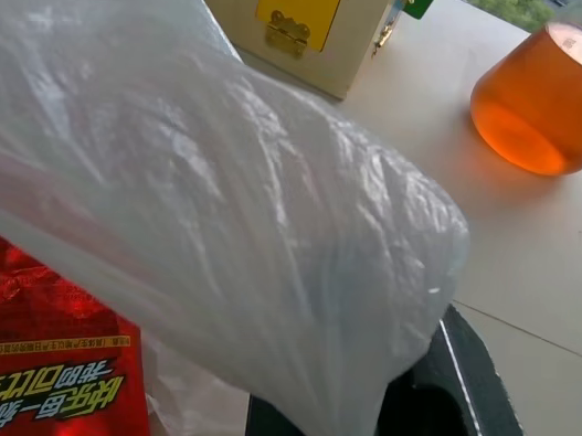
Point (x=359, y=60) is at a depth of 27 centimetres.
Point (x=510, y=341) appears at a camera distance of 21 centimetres.
Between point (x=145, y=394) and point (x=512, y=131), the more distant from the lens is point (x=512, y=131).
In this image, the depth of point (x=423, y=325) is roughly 6 centimetres.
Point (x=469, y=355) is at a depth of 6 centimetres.
Measured from the camera, point (x=451, y=105) is 31 centimetres away.
The real-world distance between point (x=423, y=325) and point (x=512, y=131) is approximately 27 centimetres.
